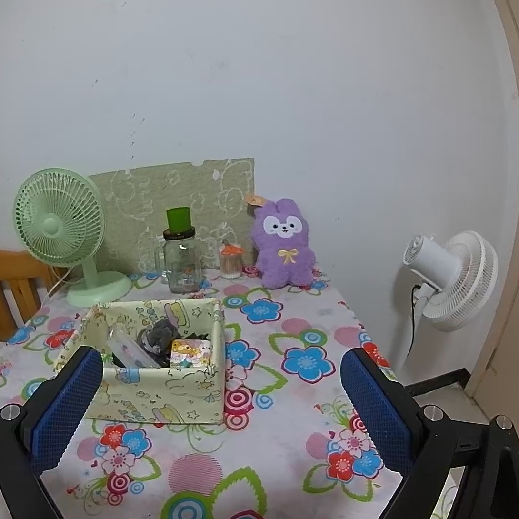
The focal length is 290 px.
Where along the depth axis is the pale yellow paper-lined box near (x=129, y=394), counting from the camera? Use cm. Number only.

30.0

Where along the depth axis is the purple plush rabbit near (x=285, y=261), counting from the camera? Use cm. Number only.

63.5

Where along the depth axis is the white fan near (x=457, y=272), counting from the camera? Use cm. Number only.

58.3

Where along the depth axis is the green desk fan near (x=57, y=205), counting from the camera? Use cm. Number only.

50.2

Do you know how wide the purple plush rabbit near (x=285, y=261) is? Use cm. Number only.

11.8

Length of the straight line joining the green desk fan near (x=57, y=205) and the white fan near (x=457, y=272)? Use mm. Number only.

948

